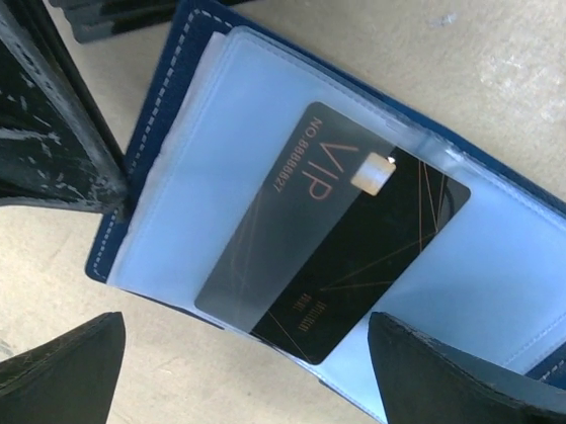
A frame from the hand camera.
the dark VIP card @ column 306, row 196 depth (from camera) (m): 0.132
width (the dark VIP card @ column 306, row 196) (m): 0.025
